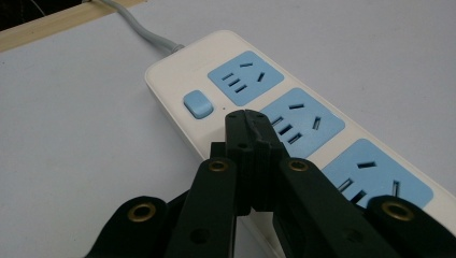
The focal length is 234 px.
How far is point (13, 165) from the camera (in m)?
0.154
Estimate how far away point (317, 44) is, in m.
0.186
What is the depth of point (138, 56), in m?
0.202
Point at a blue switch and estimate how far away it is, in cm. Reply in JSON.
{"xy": [198, 104], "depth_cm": 12.6}
